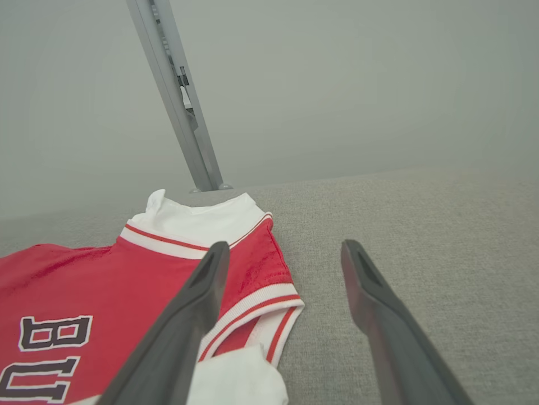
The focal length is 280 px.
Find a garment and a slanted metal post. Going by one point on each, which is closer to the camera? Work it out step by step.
Garment: pixel (62, 281), depth ≈ 23.2 cm
Slanted metal post: pixel (176, 96), depth ≈ 57.5 cm
Comparison: 23.2 < 57.5
Answer: garment
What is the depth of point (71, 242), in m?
0.305
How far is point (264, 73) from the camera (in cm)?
53.5
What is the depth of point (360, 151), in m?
0.604
